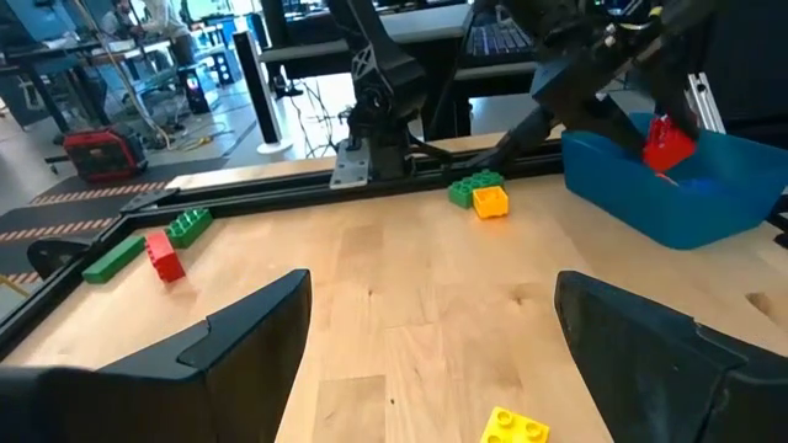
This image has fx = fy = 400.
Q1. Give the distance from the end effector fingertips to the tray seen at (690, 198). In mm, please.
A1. ~326 mm

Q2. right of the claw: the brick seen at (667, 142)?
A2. yes

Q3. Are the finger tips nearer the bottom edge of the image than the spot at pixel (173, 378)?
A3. no

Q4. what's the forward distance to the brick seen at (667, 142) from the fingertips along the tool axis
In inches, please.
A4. ~9.9 in

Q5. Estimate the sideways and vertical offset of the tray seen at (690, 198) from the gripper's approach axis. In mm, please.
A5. right 235 mm, then down 37 mm

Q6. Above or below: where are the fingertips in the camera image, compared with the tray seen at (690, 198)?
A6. below

